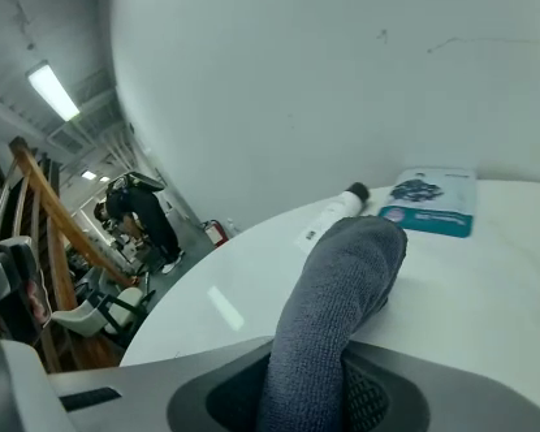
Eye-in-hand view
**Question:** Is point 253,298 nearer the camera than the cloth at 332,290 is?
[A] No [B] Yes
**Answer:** [A] No

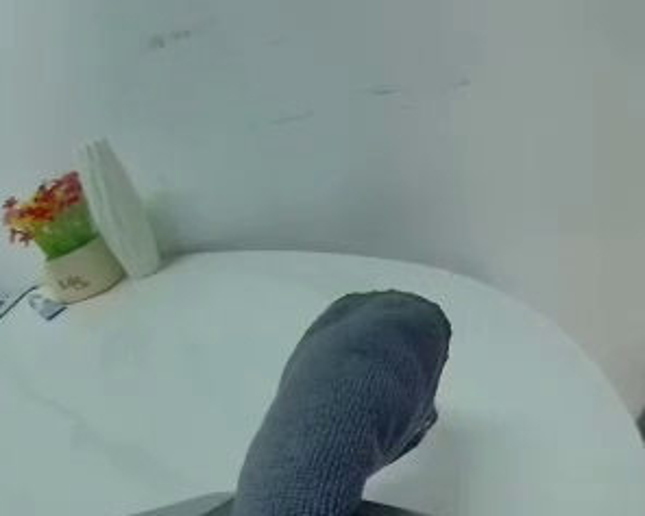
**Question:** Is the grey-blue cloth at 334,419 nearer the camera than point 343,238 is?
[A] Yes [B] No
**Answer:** [A] Yes

